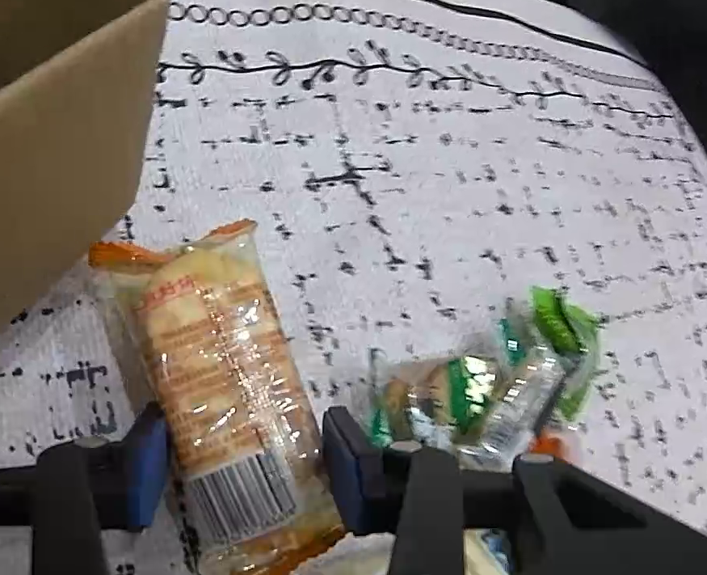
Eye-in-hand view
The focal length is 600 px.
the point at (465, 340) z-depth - 24.3 cm
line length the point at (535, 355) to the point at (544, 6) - 33.8 cm
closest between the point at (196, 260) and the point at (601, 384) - the point at (196, 260)
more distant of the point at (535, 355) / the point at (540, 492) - the point at (535, 355)
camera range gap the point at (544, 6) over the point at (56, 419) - 26.7 cm
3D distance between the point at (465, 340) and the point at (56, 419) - 15.8 cm
